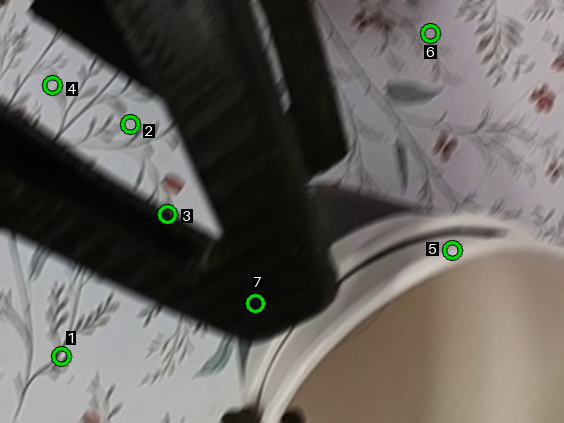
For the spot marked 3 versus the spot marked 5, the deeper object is the spot marked 5.
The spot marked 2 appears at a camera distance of 272 mm.
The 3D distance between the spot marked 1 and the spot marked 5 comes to 228 mm.
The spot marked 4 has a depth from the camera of 271 mm.
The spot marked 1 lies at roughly 254 mm from the camera.
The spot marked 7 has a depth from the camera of 65 mm.
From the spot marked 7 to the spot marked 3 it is 15 mm.
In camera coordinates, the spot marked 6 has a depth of 298 mm.
